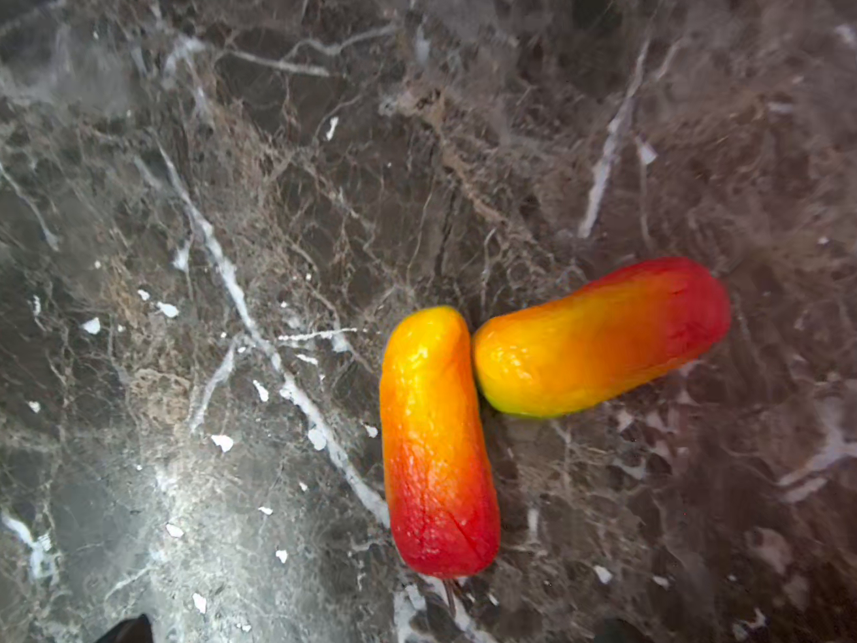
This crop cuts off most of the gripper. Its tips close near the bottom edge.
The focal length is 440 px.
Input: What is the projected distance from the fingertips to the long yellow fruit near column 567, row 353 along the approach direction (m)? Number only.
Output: 0.063
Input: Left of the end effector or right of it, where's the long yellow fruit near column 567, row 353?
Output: right
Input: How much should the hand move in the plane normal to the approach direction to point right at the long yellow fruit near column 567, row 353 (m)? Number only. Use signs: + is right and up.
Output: 0.063, 0.036
